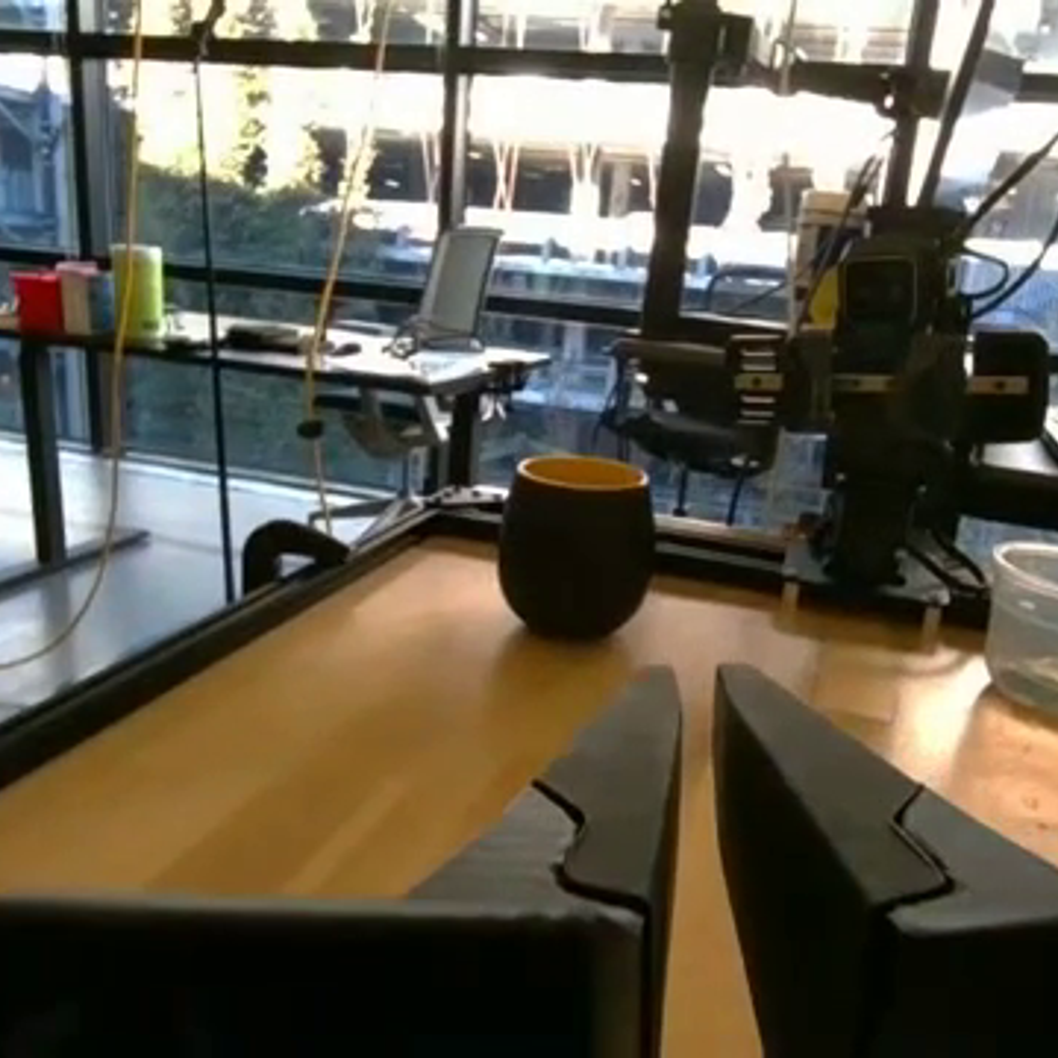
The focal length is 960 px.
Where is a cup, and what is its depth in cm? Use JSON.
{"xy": [577, 524], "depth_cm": 59.4}
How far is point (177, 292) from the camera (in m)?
3.636
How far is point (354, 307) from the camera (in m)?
3.558
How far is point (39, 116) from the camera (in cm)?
363.1
